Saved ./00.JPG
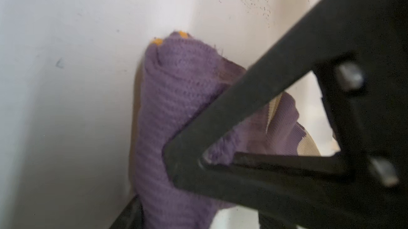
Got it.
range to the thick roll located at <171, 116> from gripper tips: 4.4 centimeters.
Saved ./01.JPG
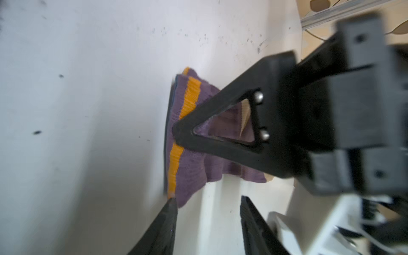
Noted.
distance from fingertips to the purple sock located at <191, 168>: 3.2 centimeters.
